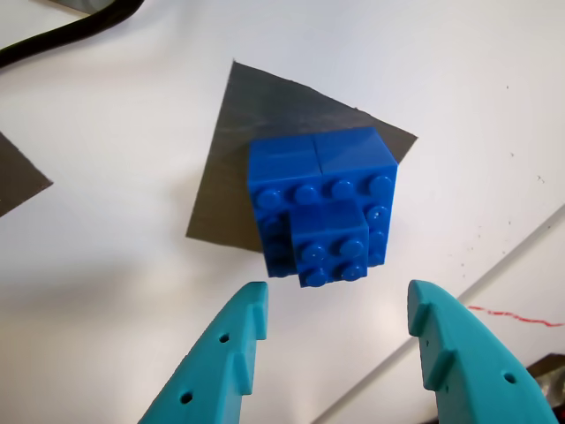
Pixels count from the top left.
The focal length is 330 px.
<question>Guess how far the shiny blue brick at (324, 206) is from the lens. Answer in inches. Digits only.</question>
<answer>2.6</answer>
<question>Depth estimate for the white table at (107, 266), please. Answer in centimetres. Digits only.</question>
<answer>10.4</answer>
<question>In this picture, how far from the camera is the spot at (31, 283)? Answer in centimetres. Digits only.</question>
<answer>10.8</answer>
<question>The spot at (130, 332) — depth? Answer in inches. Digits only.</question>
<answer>5.2</answer>
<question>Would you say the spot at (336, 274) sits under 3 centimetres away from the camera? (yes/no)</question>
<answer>no</answer>
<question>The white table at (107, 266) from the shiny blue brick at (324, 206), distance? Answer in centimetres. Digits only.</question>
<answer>7.4</answer>
